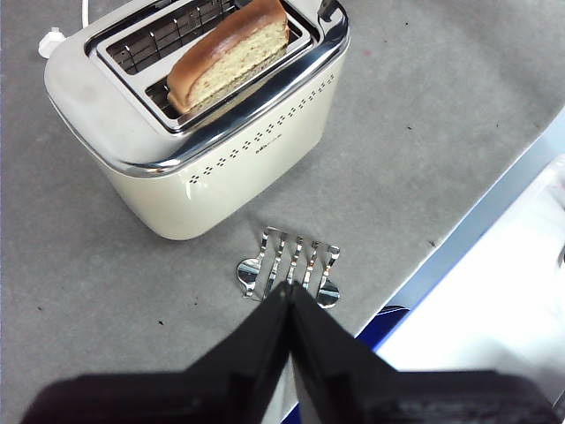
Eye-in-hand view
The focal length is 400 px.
Tell me how far into the scene the rack near (297, 264) sits, measured from the camera.
0.46 m.
I'd like to know which is nearer the camera: pixel (462, 382) or the toaster near (230, 168).
Pixel (462, 382).
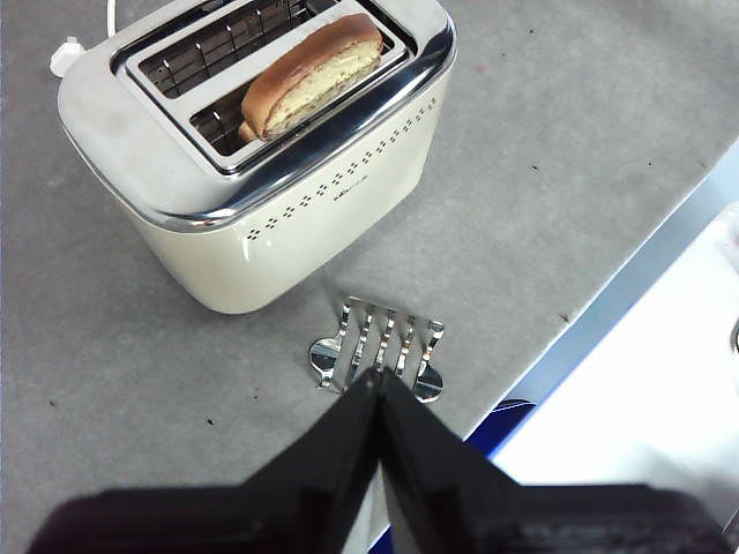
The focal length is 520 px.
Tell me how far into the scene pixel (703, 42) sits, measured from the camera.
0.63 m.
I'd like to know which is nearer the camera: the rack near (379, 352) or pixel (395, 76).
Pixel (395, 76).
